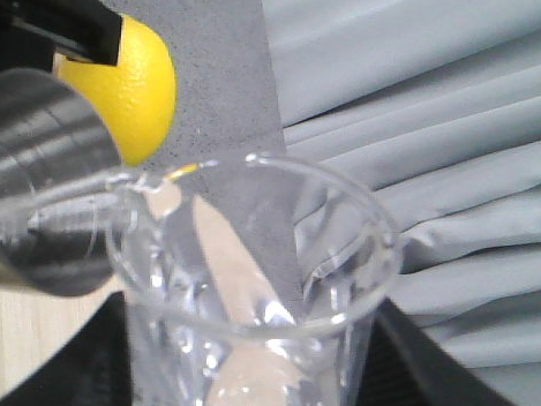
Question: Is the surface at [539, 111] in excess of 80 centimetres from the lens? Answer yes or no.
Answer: No.

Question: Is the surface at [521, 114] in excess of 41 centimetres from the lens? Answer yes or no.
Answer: Yes.

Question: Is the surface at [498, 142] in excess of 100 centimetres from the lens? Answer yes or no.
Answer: No.

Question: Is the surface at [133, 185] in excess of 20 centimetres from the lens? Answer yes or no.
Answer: No.

